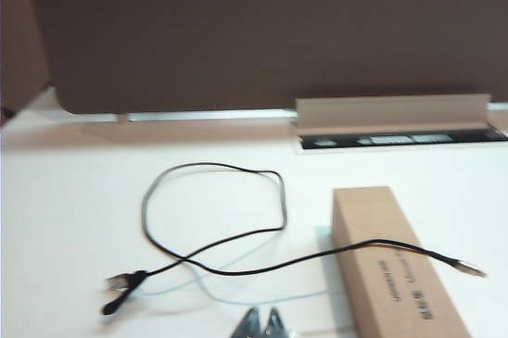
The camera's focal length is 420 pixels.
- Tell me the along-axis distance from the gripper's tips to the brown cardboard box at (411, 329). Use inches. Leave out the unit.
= 5.6
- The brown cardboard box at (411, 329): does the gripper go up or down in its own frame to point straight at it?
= down
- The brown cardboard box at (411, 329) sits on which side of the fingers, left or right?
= right
